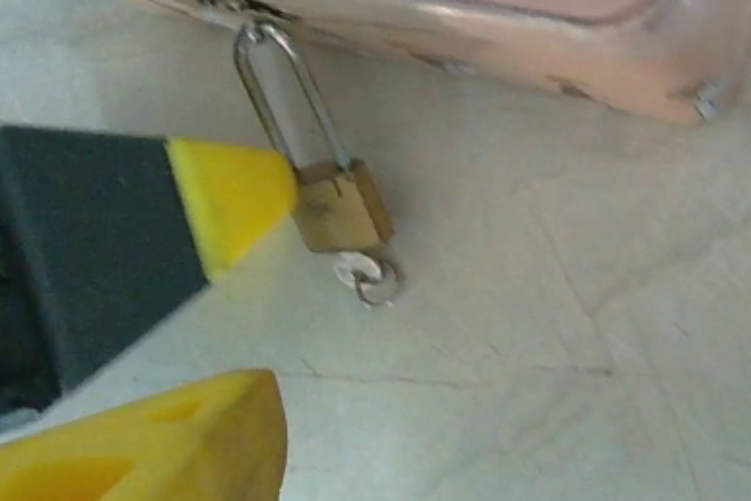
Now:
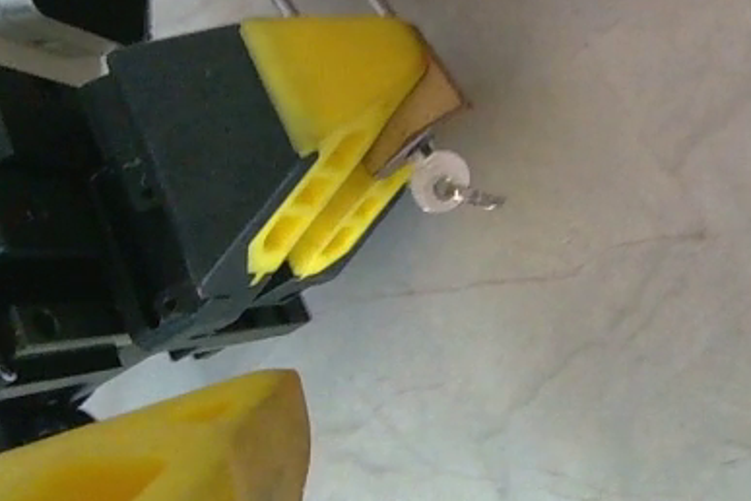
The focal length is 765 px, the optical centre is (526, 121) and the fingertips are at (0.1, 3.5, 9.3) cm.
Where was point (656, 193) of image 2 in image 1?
[573, 329]
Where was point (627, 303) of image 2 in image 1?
[533, 420]
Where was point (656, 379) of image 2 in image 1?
[551, 490]
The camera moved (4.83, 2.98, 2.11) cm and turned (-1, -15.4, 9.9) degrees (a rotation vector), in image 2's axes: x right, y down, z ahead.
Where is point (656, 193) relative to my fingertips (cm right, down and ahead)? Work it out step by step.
Same point in image 1: (573, 329)
Lens distortion: small
With the camera's turn undone = (573, 329) rotated by (1, 15.4, -9.9) degrees = (823, 297)
Shift in x = 823 - 656 = 167 px
Pixels from centre = 823 - 526 = 297 px
Depth = (focal length * move right - pixels from centre * move ahead) / shift = (765 * 4.83 - 297 * 2.11) / 167 = (3694.95 - 626.67) / 167 = 3068.28 / 167 = 18.4 cm
Right of the camera = (x - centre x) * depth / focal length = (656 - 526) * 18.4 / 765 = 3.1 cm
Down from the camera = (y - centre y) * depth / focal length = (193 - 121) * 18.4 / 765 = 1.7 cm
From the fingertips = (right, down, depth) - fingertips = (3.1, 1.7, 18.4) - (0.1, 3.5, 9.3) = (3.0, -1.8, 9.1) cm
Between the fingers? no
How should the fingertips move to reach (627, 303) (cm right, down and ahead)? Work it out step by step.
Same point in image 1: (533, 420)
Lens distortion: small
With the camera's turn undone = (533, 420) rotated by (1, 15.4, -9.9) degrees = (796, 395)
Shift in x = 796 - 627 = 169 px
Pixels from centre = 796 - 526 = 270 px
Depth = (focal length * move right - pixels from centre * move ahead) / shift = (765 * 4.83 - 270 * 2.11) / 169 = (3694.95 - 569.7) / 169 = 3125.25 / 169 = 18.5 cm
Right of the camera = (x - centre x) * depth / focal length = (627 - 526) * 18.5 / 765 = 2.4 cm
Down from the camera = (y - centre y) * depth / focal length = (303 - 121) * 18.5 / 765 = 4.4 cm
From the fingertips = (right, down, depth) - fingertips = (2.4, 4.4, 18.5) - (0.1, 3.5, 9.3) = (2.3, 0.9, 9.2) cm
Between the fingers? no
